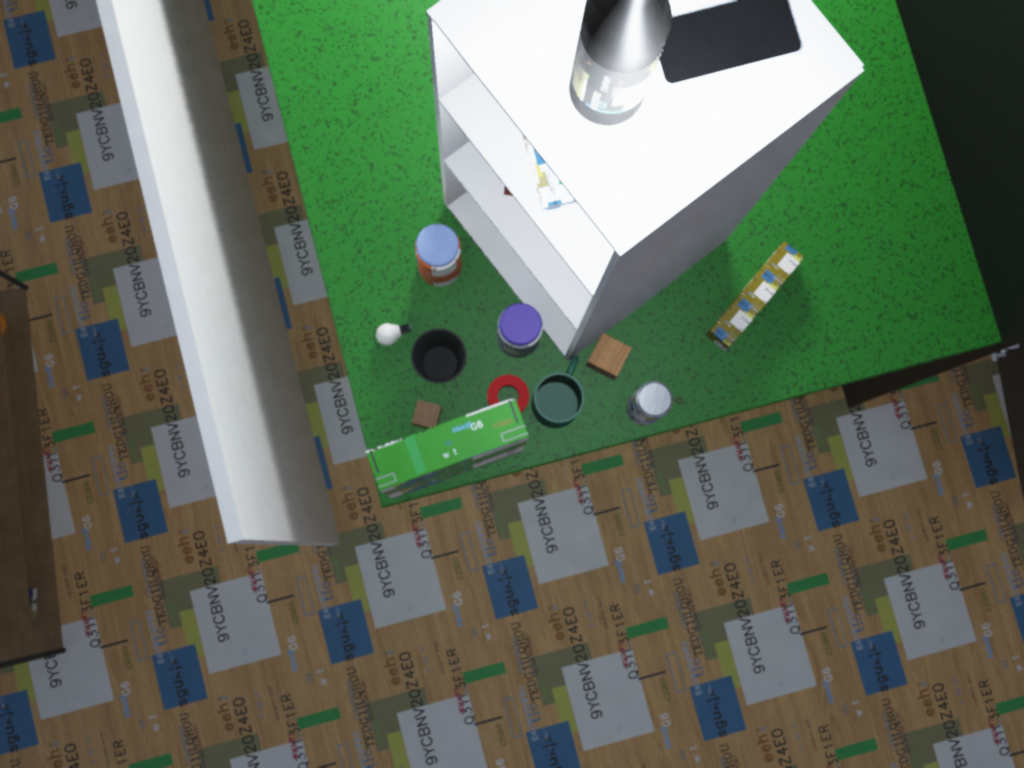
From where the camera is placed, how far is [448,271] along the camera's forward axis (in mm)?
1970

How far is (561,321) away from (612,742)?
1.171 m

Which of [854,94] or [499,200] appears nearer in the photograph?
[499,200]

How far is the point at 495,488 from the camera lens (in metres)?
2.910

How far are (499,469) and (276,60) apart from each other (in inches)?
28.57

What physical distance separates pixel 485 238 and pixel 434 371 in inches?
8.63

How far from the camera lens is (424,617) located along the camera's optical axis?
287.2 centimetres

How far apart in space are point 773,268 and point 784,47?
0.731 metres

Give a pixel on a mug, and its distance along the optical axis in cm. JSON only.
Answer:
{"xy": [558, 398], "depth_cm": 204.9}

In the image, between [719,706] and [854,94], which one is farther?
[719,706]

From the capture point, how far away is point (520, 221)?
182.3 cm

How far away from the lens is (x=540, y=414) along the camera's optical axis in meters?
1.957

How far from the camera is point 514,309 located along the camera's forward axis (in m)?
1.942

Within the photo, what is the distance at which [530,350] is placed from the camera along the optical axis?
2008mm

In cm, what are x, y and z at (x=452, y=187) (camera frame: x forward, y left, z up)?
(199.5, 8.8, 29.0)

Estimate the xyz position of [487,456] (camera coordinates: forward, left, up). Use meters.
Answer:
(1.848, 0.034, -0.099)

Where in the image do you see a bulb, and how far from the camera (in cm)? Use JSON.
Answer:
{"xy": [391, 333], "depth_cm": 202.7}

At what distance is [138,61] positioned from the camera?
1845mm

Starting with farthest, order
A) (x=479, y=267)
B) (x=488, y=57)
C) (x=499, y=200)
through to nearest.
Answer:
(x=479, y=267) > (x=499, y=200) > (x=488, y=57)
